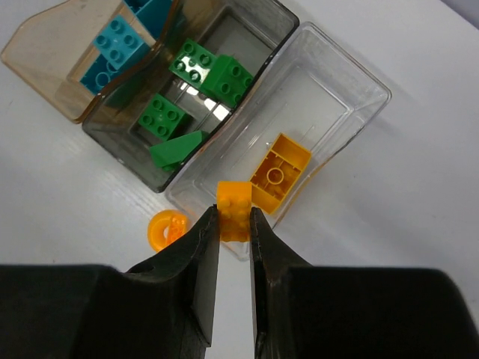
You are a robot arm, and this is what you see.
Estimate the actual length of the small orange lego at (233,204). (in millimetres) close to 30 millimetres
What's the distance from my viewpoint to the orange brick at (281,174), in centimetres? Around 23.3 centimetres.
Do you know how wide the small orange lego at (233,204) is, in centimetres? Somewhere near 1.5 centimetres.
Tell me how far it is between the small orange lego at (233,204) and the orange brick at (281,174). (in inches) Roughly 3.9 inches.
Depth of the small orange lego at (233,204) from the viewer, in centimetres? Close to 14.1 centimetres.
